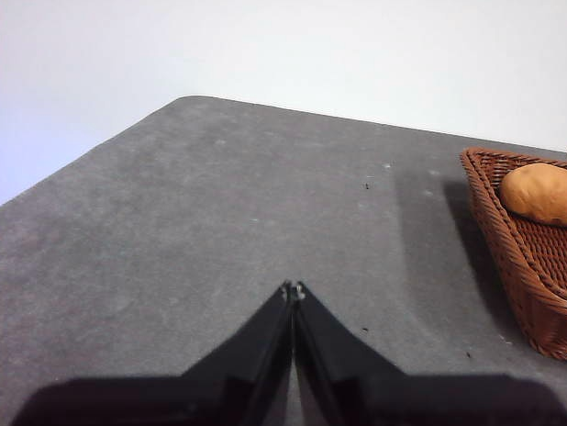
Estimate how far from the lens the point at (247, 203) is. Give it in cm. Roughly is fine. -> 43cm
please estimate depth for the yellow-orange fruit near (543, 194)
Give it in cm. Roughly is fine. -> 41cm
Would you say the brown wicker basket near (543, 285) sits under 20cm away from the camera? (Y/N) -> N
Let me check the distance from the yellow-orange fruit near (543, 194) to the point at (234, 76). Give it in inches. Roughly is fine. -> 20in
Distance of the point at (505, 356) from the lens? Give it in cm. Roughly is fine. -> 29cm
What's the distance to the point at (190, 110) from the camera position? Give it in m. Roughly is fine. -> 0.70m
